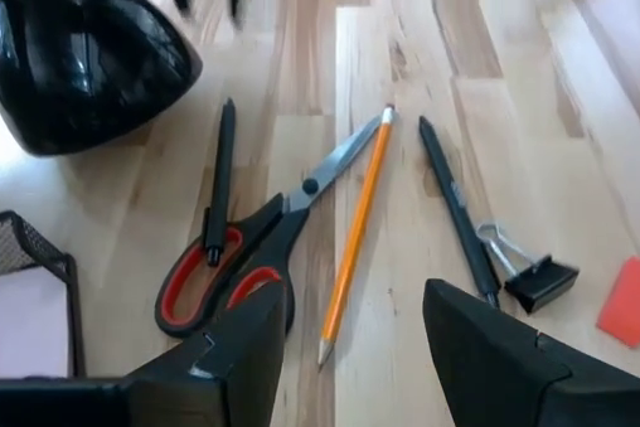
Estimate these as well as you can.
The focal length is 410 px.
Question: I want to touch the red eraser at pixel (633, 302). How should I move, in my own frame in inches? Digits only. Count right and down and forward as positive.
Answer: +6.0, +2.2, +3.7

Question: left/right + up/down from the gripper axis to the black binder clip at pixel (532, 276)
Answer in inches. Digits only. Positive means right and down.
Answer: +4.0, +1.8

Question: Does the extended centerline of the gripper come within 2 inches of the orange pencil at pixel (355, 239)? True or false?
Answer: true

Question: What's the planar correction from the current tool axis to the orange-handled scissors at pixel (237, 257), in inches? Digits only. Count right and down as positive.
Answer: -2.4, +1.5

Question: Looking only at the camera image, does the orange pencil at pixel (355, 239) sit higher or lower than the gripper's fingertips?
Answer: higher

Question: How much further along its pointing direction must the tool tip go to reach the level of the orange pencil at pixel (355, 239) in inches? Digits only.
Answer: 5.0

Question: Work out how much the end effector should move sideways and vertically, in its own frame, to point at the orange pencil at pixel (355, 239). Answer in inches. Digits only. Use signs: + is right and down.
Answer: +0.3, +1.3

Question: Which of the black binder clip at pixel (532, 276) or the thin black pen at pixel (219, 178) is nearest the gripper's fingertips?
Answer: black binder clip

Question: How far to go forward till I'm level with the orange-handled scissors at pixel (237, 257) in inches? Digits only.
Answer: 4.5

